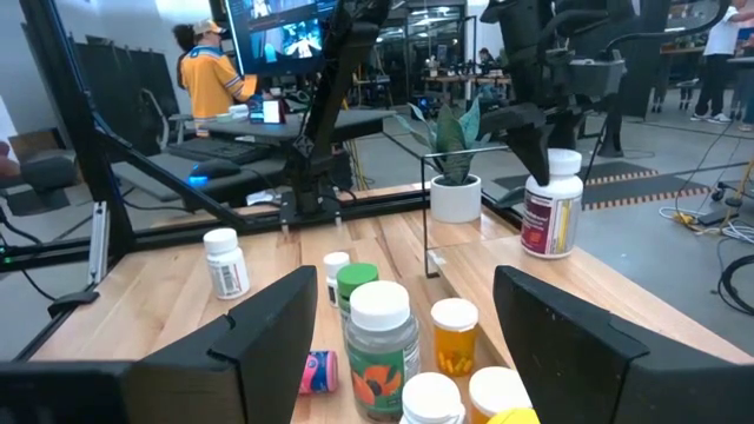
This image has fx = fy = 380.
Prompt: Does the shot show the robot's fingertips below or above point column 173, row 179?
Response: In the shot, the robot's fingertips are below point column 173, row 179.

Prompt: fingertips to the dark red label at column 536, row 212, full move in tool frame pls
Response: The gripper should go 18.5 cm to the right, 10.5 cm down and 33.8 cm forward.

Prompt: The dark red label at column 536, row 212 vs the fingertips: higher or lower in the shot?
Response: In the shot, the dark red label at column 536, row 212 appears higher than the fingertips.

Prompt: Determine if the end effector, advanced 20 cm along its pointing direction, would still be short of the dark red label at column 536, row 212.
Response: yes

